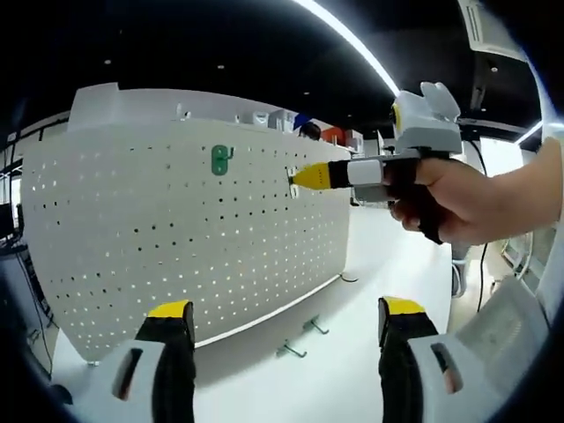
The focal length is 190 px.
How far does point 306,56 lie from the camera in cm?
188.8

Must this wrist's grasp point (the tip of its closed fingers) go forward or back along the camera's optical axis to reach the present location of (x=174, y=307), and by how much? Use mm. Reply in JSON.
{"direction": "back", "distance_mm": 39}

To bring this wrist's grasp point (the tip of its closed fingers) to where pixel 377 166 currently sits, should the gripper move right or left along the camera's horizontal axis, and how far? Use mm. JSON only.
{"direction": "right", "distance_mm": 79}

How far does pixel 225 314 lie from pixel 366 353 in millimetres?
263

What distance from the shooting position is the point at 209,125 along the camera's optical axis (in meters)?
0.231

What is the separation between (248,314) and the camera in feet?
1.058

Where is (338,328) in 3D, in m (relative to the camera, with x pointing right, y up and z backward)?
(0.111, -0.229, -0.316)

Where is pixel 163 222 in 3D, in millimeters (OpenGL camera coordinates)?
(-160, -10, -210)

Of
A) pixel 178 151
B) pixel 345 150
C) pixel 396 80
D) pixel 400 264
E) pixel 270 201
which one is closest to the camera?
pixel 178 151

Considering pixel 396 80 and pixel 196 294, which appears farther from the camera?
pixel 396 80

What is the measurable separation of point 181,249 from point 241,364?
0.691 ft

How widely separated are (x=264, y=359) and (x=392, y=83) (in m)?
3.264

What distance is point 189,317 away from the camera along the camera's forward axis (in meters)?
0.086

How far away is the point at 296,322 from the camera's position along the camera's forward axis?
1.124 feet

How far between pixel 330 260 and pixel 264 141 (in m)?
0.349

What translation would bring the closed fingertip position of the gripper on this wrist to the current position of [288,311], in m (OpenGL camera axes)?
(0.013, -0.166, -0.257)

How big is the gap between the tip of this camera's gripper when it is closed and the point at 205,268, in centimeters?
18.1

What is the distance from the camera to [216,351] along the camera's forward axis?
251 mm

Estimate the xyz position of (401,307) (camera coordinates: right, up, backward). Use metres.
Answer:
(0.067, -0.053, -0.082)

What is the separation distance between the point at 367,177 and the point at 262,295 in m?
0.296

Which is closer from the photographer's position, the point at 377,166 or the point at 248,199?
the point at 377,166

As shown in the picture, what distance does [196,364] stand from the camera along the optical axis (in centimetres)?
21.2

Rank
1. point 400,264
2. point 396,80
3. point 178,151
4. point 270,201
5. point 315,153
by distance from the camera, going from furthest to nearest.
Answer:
1. point 396,80
2. point 400,264
3. point 315,153
4. point 270,201
5. point 178,151

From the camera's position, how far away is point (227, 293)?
289 millimetres

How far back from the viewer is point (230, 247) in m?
0.284

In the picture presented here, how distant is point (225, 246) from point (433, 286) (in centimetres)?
56.9

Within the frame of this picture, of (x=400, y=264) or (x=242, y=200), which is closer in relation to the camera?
(x=242, y=200)
